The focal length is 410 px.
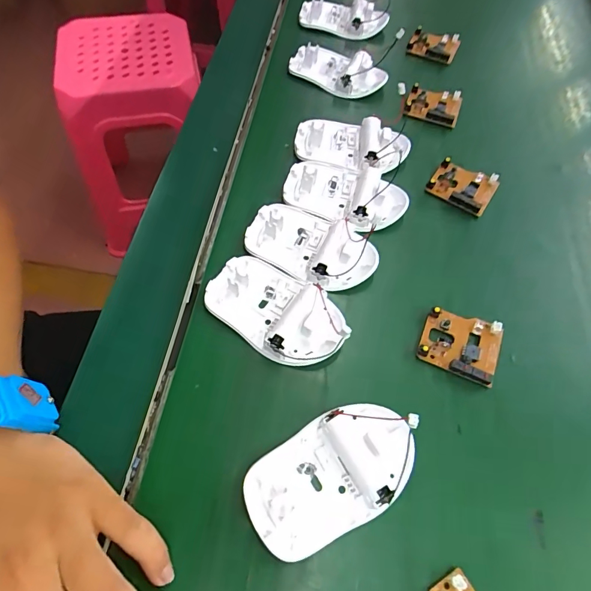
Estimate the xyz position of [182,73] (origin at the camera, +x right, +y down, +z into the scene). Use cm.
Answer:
(-24.4, -47.8, 87.7)

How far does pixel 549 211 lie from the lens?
0.342 metres

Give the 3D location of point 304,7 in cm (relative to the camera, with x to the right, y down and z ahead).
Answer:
(1.0, -32.2, 45.6)

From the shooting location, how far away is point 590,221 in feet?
1.087

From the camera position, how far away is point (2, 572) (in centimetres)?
16.5

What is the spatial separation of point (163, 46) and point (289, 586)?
104.6 cm

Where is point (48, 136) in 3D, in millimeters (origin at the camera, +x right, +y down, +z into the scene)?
(-798, -515, 1314)

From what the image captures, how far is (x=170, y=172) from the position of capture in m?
0.326

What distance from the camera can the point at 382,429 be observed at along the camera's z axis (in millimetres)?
237

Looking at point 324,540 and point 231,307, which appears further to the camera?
point 231,307

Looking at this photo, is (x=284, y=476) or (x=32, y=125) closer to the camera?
(x=284, y=476)

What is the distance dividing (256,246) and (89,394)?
0.481 feet

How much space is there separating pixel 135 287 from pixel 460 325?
0.242 m

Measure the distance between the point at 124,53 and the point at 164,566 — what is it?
1030mm

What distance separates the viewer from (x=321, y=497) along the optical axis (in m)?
0.223

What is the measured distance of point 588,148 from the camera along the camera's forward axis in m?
0.367

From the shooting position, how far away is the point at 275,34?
45.7 centimetres

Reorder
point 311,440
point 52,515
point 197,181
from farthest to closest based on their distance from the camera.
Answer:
1. point 197,181
2. point 311,440
3. point 52,515

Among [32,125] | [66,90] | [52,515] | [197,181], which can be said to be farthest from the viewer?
[32,125]

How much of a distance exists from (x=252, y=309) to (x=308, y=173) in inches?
4.84

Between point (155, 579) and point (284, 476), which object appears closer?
point (155, 579)

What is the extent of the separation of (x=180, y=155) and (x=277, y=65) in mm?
170

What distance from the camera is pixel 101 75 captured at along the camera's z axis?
0.861m
